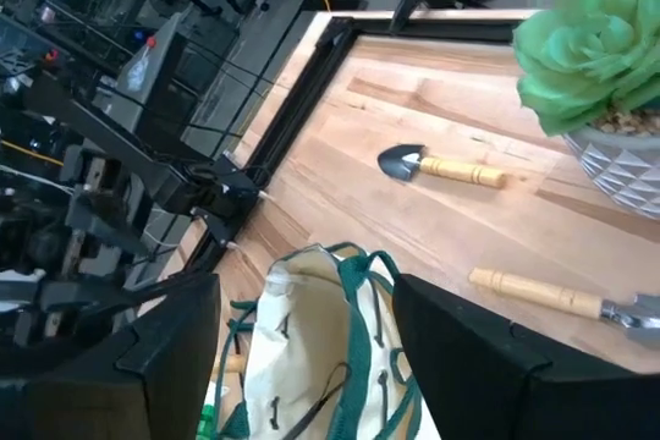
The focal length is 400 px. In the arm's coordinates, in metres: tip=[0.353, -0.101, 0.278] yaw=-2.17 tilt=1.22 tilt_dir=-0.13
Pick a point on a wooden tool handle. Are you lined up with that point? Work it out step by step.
Wooden tool handle: pixel (579, 303)
Spot straight below the gripper: (632, 416)
Gap right in the image ~ 0.004 m
Gap up in the image ~ 0.074 m
Image right, in the arm's axes = (cos(yaw), sin(yaw)) = (cos(-2.17), sin(-2.17)) = (-0.564, -0.826)
Image up, in the arm's axes = (-sin(yaw), cos(yaw)) = (0.826, -0.564)
Move = gap right * image right + gap up * image up = 0.004 * (-0.564, -0.826) + 0.074 * (0.826, -0.564) = (0.059, -0.045) m
Target = tip + move = (0.353, -0.101) + (0.059, -0.045) = (0.412, -0.146) m
Distance to move = sqrt(0.059**2 + (-0.045)**2) = 0.074 m
Lined up (within 0.02 m)? 0.074 >= 0.02, so no
